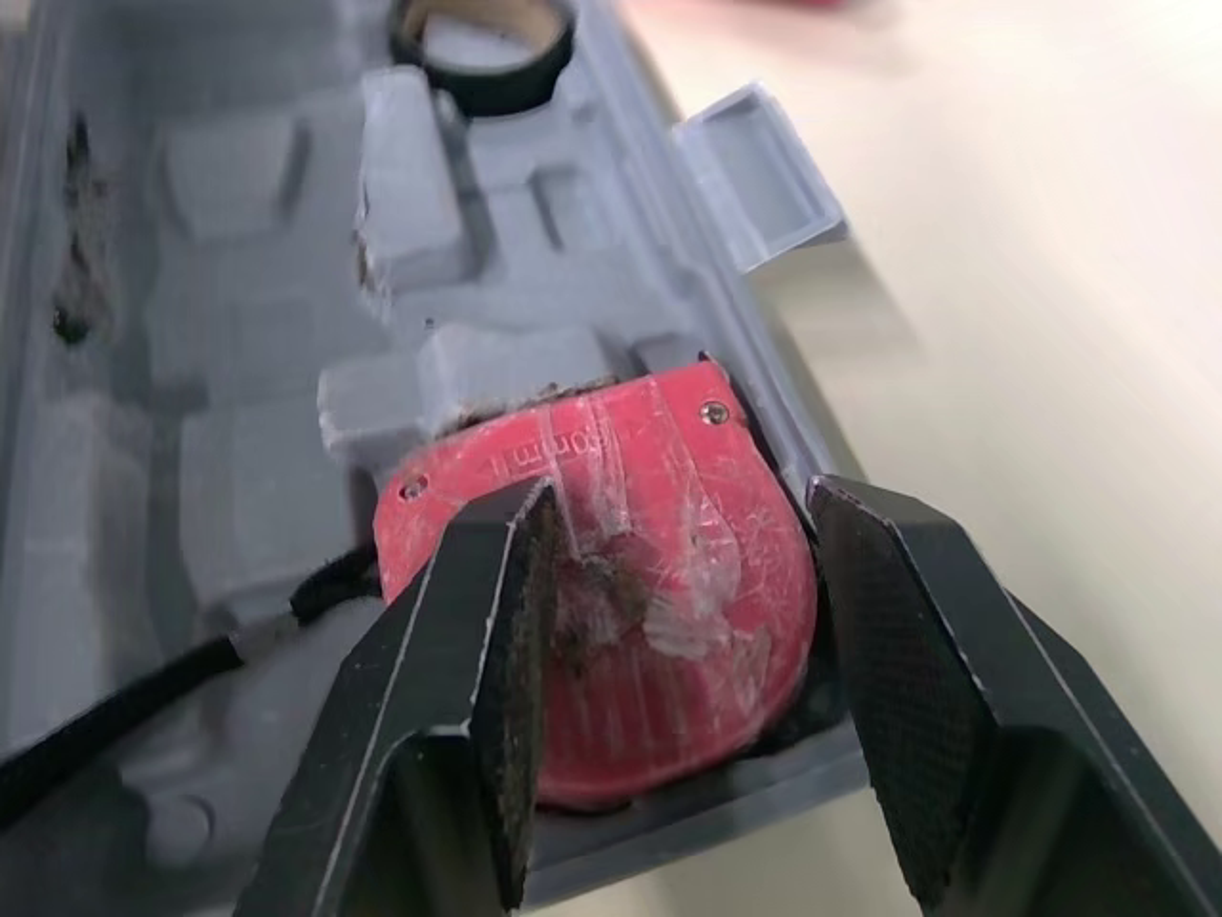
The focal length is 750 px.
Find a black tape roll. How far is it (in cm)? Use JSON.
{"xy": [520, 90], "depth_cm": 16.8}
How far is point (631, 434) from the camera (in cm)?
11.2
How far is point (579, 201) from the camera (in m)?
0.16
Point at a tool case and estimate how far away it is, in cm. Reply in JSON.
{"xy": [264, 243], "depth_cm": 14.8}
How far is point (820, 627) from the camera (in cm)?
10.3
